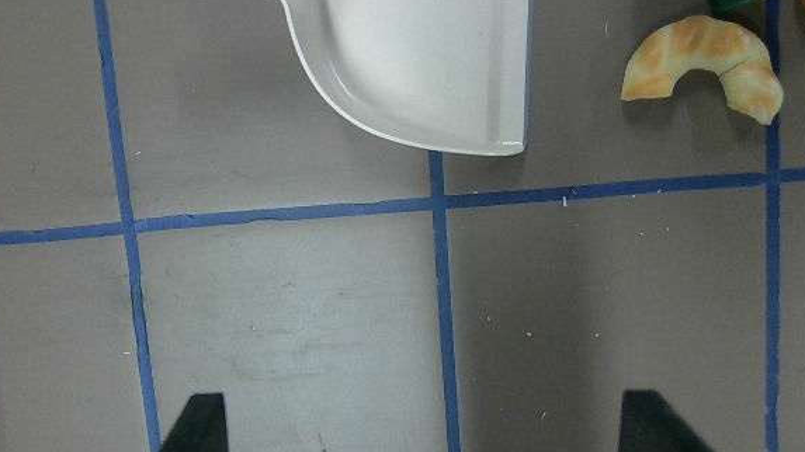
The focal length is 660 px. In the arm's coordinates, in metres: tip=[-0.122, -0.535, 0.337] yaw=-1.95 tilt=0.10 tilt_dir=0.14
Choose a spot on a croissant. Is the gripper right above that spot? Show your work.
Croissant: at (697, 42)
Where the gripper would land: (425, 237)
Error right in the picture ≈ 0.180 m
Error up in the picture ≈ 0.131 m
Picture right, in the arm's axes = (cos(yaw), sin(yaw)) = (cos(-1.95), sin(-1.95)) = (-0.370, -0.929)
Picture up, in the arm's axes = (-sin(yaw), cos(yaw)) = (0.929, -0.370)
Move = error right × picture right + error up × picture up = 0.180 × (-0.370, -0.929) + 0.131 × (0.929, -0.370) = (0.055, -0.216) m
Goal = tip + move = (-0.122, -0.535) + (0.055, -0.216) = (-0.067, -0.751) m
Distance to move = √(0.055² + (-0.216)²) = 0.223 m
Lined up (within 0.02 m)? 0.223 ≥ 0.02, so no
